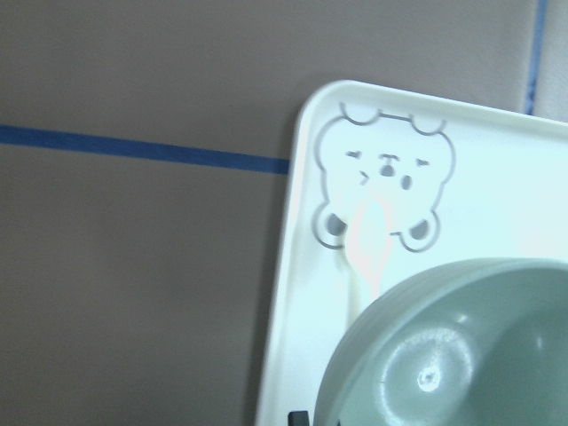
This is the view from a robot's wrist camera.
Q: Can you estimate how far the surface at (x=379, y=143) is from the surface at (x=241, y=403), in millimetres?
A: 197
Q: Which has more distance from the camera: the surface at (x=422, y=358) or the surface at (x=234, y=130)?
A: surface at (x=234, y=130)
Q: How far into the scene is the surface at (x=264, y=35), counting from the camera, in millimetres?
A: 256
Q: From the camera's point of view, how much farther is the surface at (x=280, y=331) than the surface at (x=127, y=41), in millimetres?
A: 39
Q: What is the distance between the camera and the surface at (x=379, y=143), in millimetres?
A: 287
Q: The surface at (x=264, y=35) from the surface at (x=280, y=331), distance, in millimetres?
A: 188
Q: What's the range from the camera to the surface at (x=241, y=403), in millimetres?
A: 268
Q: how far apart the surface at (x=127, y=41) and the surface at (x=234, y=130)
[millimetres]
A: 76
